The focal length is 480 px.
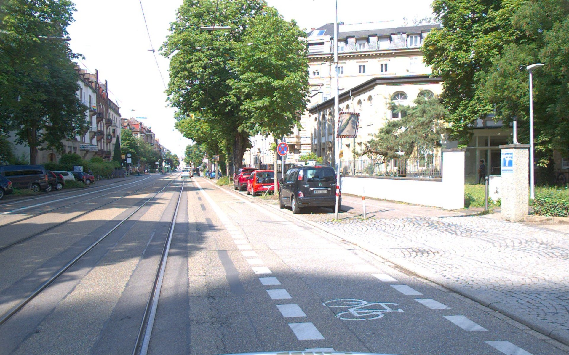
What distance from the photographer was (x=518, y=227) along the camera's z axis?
1216 cm

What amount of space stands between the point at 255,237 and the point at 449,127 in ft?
69.8

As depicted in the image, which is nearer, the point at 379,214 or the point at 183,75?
the point at 379,214

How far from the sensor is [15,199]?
25767mm

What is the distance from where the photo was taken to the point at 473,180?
35.6 meters

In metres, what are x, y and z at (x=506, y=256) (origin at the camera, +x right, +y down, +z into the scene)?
(4.03, 1.45, 8.86)

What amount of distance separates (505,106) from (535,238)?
1313cm

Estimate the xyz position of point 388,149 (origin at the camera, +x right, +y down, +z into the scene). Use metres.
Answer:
(6.23, -1.50, 30.16)

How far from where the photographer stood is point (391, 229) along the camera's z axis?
41.6 feet

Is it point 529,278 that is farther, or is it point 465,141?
point 465,141

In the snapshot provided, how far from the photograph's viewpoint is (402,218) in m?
15.0

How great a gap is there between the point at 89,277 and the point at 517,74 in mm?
24175

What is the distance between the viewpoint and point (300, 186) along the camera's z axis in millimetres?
16762

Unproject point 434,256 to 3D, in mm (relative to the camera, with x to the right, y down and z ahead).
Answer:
(2804, 1501, 9199)

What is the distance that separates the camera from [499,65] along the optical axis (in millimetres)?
21275

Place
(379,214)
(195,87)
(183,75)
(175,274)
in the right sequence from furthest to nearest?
1. (195,87)
2. (183,75)
3. (379,214)
4. (175,274)

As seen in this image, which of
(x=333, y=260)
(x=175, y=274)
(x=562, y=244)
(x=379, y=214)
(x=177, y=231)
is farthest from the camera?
(x=379, y=214)

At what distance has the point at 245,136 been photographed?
41539 millimetres

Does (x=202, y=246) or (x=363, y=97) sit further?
(x=363, y=97)

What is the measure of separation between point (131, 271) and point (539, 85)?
1982cm

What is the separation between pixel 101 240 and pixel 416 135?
76.1 feet

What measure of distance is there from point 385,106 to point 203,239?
23500 millimetres

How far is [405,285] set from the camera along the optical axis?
691cm
